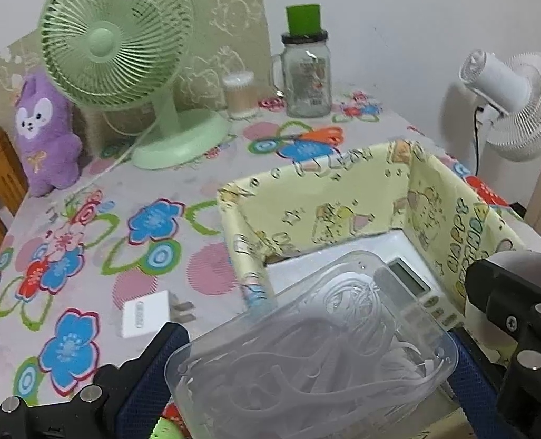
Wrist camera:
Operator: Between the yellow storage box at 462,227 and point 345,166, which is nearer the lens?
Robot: the yellow storage box at 462,227
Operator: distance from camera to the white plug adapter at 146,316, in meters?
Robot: 0.241 m
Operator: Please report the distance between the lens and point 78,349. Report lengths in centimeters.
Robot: 25.0 cm
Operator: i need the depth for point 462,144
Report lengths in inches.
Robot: 32.3 in
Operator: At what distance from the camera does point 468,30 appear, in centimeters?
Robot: 58.7 cm
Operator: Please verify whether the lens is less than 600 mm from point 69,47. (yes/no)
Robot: yes
